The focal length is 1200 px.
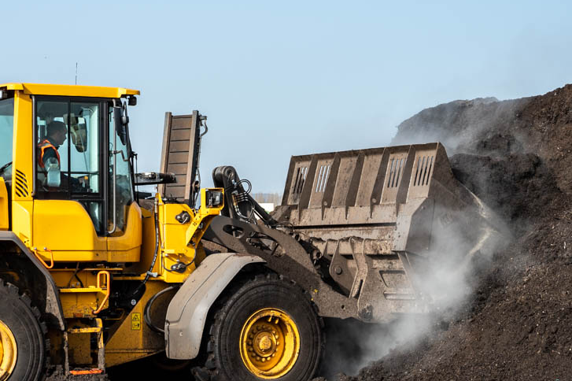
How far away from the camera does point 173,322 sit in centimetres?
1070

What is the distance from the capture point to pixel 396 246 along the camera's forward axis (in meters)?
11.4

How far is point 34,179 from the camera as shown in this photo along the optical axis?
401 inches

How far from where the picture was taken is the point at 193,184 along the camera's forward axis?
1158 centimetres

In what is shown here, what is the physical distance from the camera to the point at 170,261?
11.1 meters

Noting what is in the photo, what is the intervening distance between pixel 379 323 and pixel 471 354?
1.33 metres

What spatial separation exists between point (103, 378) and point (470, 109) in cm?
530

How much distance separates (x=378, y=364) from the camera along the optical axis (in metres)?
11.3

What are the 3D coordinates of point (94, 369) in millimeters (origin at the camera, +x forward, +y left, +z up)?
(10425, 1684, -1570)

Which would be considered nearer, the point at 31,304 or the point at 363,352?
the point at 31,304

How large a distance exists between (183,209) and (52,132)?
1525 millimetres

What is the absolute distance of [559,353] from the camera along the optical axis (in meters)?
10.2

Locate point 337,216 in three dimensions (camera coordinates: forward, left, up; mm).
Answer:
(12292, -523, -263)

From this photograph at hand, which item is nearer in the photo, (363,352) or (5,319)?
(5,319)

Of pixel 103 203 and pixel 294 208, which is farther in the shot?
pixel 294 208

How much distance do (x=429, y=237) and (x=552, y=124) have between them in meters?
2.29

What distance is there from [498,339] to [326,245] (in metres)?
2.24

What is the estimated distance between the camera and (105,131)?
10610 mm

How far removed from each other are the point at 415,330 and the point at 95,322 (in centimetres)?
311

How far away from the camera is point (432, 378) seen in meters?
10.6

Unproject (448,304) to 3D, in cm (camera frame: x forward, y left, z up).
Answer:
(1138, -154, -108)
